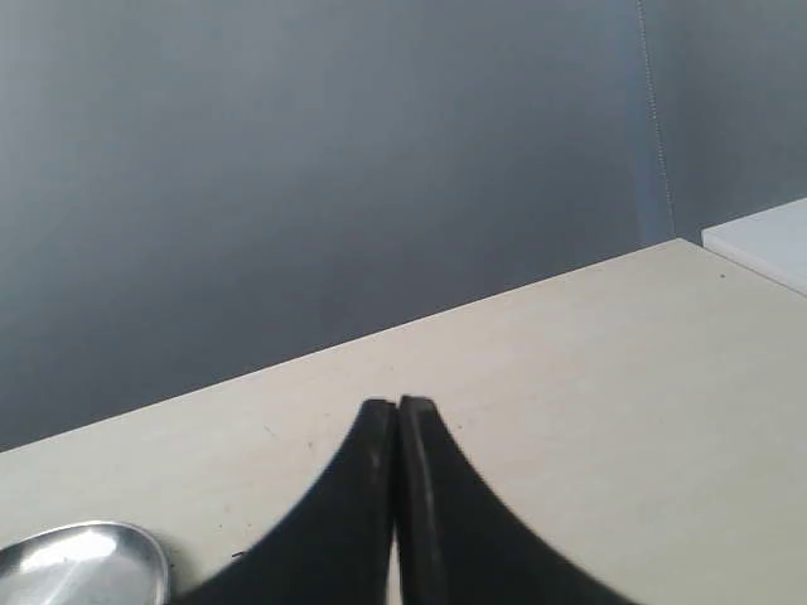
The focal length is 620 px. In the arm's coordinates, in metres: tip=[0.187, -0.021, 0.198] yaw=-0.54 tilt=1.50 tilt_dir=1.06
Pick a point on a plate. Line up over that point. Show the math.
Plate: at (82, 566)
Going straight down, the gripper lands: below the picture
Error right in the picture ≈ -0.295 m
Error up in the picture ≈ 0.220 m
Picture right, in the arm's axes = (cos(yaw), sin(yaw)) = (cos(-0.54), sin(-0.54)) = (0.858, -0.514)
Picture up, in the arm's axes = (-sin(yaw), cos(yaw)) = (0.514, 0.858)
Move = error right * picture right + error up * picture up = -0.295 * (0.858, -0.514) + 0.220 * (0.514, 0.858) = (-0.140, 0.340) m
Target = tip + move = (0.187, -0.021) + (-0.140, 0.340) = (0.047, 0.319) m
Distance to move = sqrt((-0.140)^2 + 0.340^2) = 0.368 m
Lined up before the move (within 0.02 m)? 0.368 >= 0.02, so no
